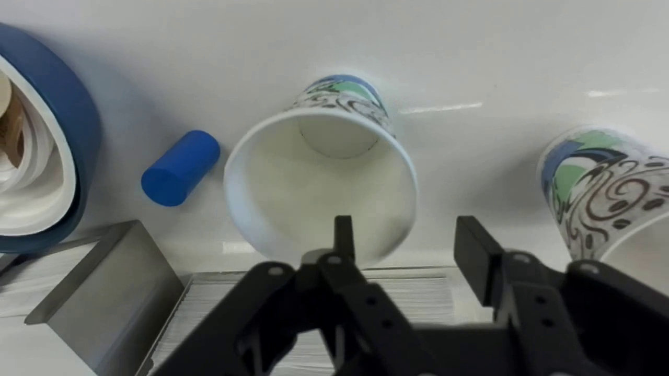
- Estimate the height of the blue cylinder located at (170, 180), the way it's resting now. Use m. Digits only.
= 0.064
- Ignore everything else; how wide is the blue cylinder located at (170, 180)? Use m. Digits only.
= 0.029
